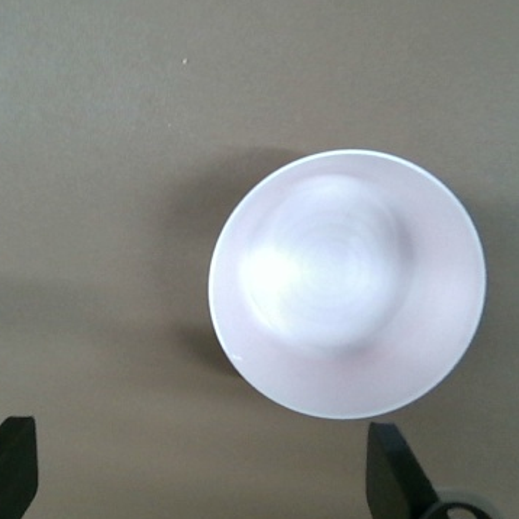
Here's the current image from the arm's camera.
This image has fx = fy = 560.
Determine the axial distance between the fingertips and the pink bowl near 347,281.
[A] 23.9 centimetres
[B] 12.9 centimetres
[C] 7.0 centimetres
[B] 12.9 centimetres
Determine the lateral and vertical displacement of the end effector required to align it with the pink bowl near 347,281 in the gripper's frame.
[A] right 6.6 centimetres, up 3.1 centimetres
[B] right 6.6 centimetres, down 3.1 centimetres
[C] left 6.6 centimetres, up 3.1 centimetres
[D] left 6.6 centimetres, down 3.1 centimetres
[A] right 6.6 centimetres, up 3.1 centimetres
